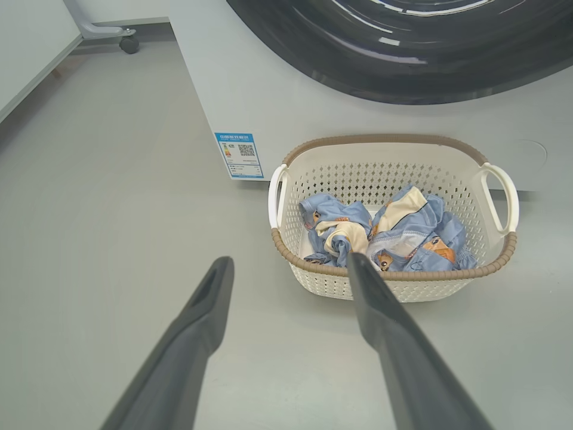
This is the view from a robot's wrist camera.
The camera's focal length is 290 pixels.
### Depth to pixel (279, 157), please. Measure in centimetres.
Roughly 51.9 cm from the viewpoint.

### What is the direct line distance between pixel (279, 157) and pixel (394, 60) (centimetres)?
About 23.8 cm, straight-line.

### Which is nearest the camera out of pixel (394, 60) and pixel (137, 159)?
The nearer one is pixel (394, 60).

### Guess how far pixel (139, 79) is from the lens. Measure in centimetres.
91.4 cm or so.

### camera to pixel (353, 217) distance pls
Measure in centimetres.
I'd say 43.2 cm.

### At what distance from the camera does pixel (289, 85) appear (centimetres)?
Looks like 41.2 cm.

